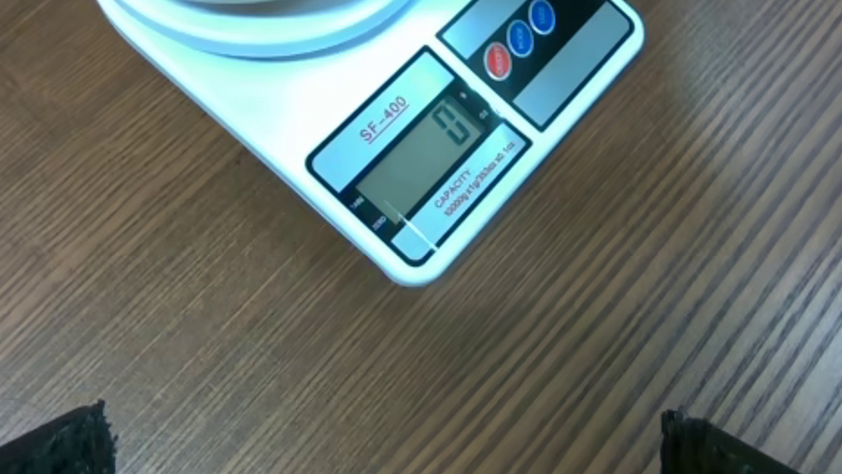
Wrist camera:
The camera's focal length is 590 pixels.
nearer jaws the blue button at (543,17) vs the white scale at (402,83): the white scale
